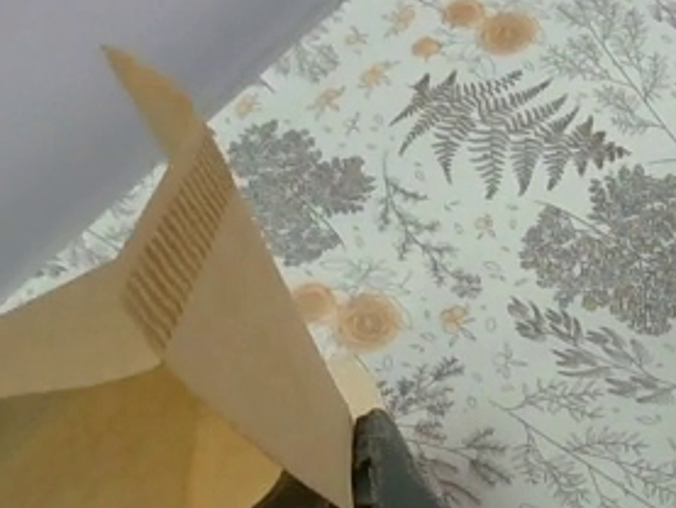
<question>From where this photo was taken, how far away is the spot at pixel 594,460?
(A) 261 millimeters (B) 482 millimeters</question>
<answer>B</answer>
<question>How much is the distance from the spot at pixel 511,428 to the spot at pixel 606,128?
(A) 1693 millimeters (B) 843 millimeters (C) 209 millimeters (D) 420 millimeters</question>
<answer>C</answer>
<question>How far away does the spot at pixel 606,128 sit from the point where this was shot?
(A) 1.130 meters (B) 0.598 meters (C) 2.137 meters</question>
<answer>B</answer>
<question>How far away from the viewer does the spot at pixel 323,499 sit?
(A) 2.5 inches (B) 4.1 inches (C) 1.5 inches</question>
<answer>B</answer>
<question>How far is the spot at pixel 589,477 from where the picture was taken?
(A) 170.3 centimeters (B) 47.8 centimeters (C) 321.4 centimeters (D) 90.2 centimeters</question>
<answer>B</answer>
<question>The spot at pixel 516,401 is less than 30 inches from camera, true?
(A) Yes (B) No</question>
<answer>A</answer>
